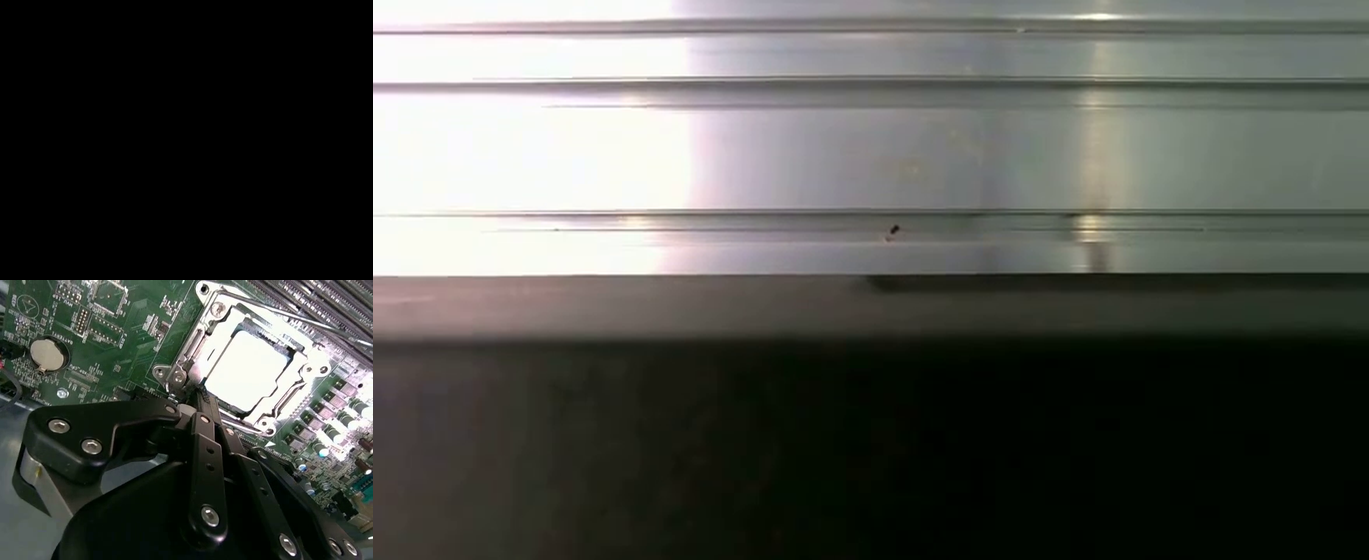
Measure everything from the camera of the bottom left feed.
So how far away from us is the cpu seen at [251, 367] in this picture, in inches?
6 inches
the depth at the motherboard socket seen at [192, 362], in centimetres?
15 centimetres
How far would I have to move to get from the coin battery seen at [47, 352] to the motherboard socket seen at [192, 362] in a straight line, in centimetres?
9 centimetres
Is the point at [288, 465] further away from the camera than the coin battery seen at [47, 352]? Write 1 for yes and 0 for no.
1
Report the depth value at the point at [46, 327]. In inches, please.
6 inches
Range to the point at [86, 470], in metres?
0.07 metres
